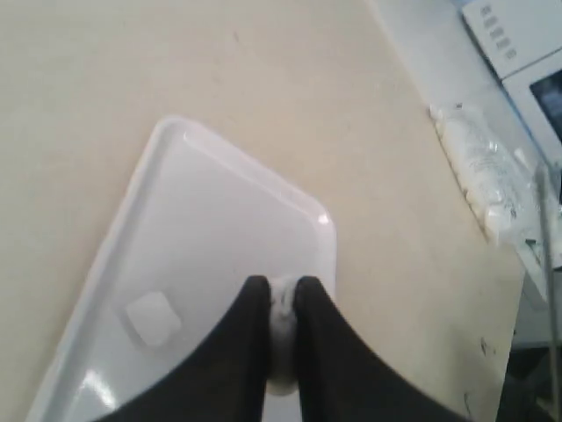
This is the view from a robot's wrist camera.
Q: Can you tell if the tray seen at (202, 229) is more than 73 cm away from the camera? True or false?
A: False
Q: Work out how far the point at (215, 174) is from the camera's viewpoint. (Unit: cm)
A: 33.8 cm, roughly.
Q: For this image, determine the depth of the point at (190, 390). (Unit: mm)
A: The depth is 66 mm.
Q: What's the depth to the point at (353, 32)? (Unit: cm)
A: Close to 69.9 cm.
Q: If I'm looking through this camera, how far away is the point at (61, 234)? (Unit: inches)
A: Looks like 9.4 in.
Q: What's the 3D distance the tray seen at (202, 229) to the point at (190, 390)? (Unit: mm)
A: 243 mm
